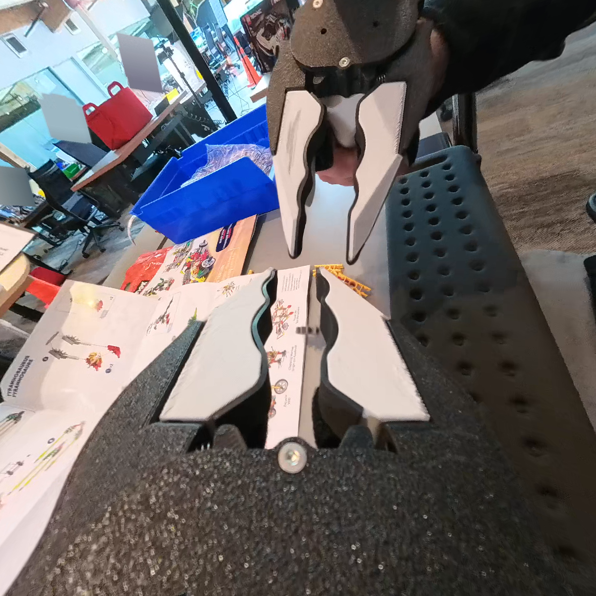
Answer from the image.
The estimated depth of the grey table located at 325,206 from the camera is 38.1 centimeters.
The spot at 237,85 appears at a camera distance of 487.3 centimeters.
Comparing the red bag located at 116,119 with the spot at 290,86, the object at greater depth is the red bag located at 116,119.
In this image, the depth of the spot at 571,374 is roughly 21.8 centimeters.
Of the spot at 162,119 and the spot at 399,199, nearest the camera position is the spot at 399,199.
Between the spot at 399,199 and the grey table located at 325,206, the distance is 12.0 centimeters.
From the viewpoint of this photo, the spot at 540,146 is 115.9 centimeters away.
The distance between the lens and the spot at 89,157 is 234.9 centimeters.
